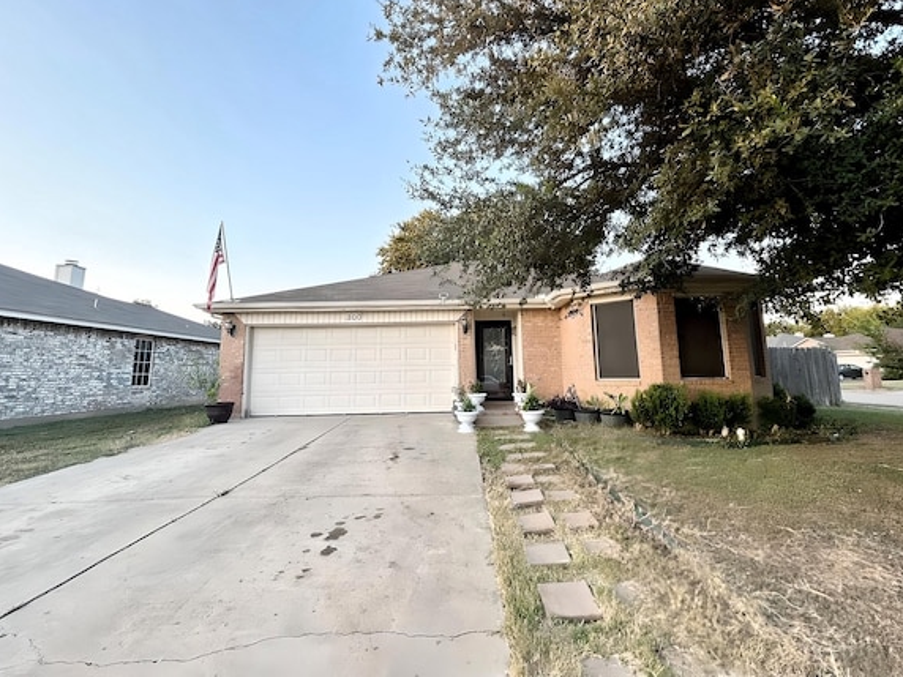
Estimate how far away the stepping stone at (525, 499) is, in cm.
470.9
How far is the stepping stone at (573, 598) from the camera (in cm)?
271.1
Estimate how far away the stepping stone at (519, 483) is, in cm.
531.2
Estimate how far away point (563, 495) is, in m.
4.863
